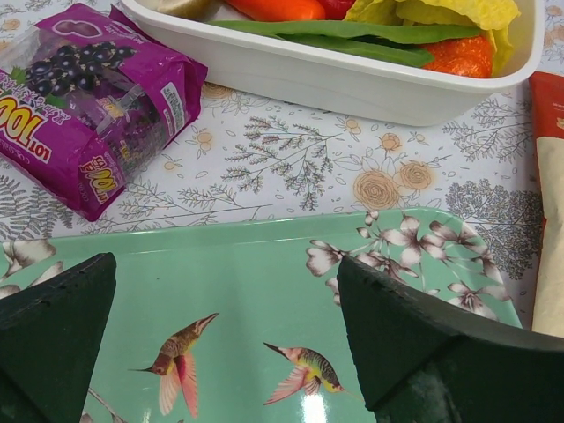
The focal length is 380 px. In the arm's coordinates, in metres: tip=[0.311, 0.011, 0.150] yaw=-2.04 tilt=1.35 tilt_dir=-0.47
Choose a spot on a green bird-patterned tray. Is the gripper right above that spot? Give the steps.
Green bird-patterned tray: pixel (226, 301)
Going straight down, the gripper lands at: (222, 328)
Error right in the picture ≈ 0.002 m
Error up in the picture ≈ 0.019 m
Picture right, in the arm's axes = (cos(yaw), sin(yaw)) = (cos(-2.04), sin(-2.04)) = (-0.452, -0.892)
Picture up, in the arm's axes = (-sin(yaw), cos(yaw)) = (0.892, -0.452)
Move = error right × picture right + error up × picture up = 0.002 × (-0.452, -0.892) + 0.019 × (0.892, -0.452) = (0.016, -0.010) m
Target = tip + move = (0.311, 0.011) + (0.016, -0.010) = (0.327, 0.001) m
Distance to move = √(0.016² + (-0.010)²) = 0.019 m
Lined up (within 0.02 m)? 0.019 < 0.02, so yes
